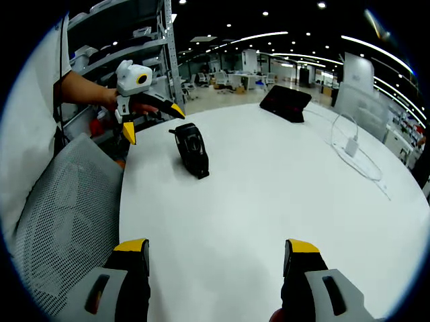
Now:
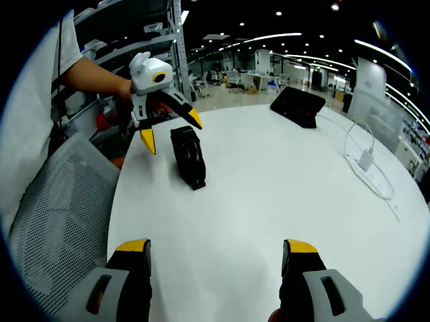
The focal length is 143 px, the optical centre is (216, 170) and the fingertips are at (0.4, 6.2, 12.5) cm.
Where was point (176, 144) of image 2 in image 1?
[181, 139]
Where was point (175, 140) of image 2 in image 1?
[178, 135]
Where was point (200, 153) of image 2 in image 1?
[203, 146]
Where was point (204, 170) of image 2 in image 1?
[206, 161]
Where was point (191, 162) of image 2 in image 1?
[195, 154]
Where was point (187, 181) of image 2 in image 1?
[191, 172]
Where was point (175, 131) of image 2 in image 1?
[179, 128]
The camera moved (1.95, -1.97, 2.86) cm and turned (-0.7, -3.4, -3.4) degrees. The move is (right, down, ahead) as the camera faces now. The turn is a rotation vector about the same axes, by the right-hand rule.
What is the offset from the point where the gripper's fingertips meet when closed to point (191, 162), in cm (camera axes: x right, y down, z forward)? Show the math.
Match in image 1: (195, 154)
Lens distortion: small
Corrected for the turn = (195, 154) rotated by (0.7, 3.4, 3.4) degrees = (205, 151)
Parallax in x = 205 - 191 = 14 px
Pixels from centre = 205 - 216 = -11 px
Depth = (focal length * move right - pixels from centre * move ahead) / parallax = (143 * 1.95 - (-11) * 2.86) / 14 = (278.85 - (-31.46)) / 14 = 310.31 / 14 = 22.2 cm
Right of the camera = (x - centre x) * depth / focal length = (191 - 216) * 22.2 / 143 = -3.9 cm
Down from the camera = (y - centre y) * depth / focal length = (162 - 170) * 22.2 / 143 = -1.2 cm
From the fingertips = (right, down, depth) - fingertips = (-3.9, -1.2, 22.2) - (0.4, 6.2, 12.5) = (-4.3, -7.4, 9.7) cm
Between the fingers? no
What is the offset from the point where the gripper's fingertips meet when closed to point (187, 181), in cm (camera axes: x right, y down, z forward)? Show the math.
Match in image 1: (191, 172)
Lens distortion: small
Corrected for the turn = (191, 172) rotated by (0.7, 3.4, 3.4) degrees = (200, 169)
Parallax in x = 200 - 187 = 13 px
Pixels from centre = 200 - 216 = -16 px
Depth = (focal length * move right - pixels from centre * move ahead) / parallax = (143 * 1.95 - (-16) * 2.86) / 13 = (278.85 - (-45.76)) / 13 = 324.61 / 13 = 25.0 cm
Right of the camera ~ -5.3 cm
Down from the camera ~ 2.0 cm
From the fingertips = (right, down, depth) - fingertips = (-5.3, 2.0, 25.0) - (0.4, 6.2, 12.5) = (-5.7, -4.2, 12.5) cm
Between the fingers? no
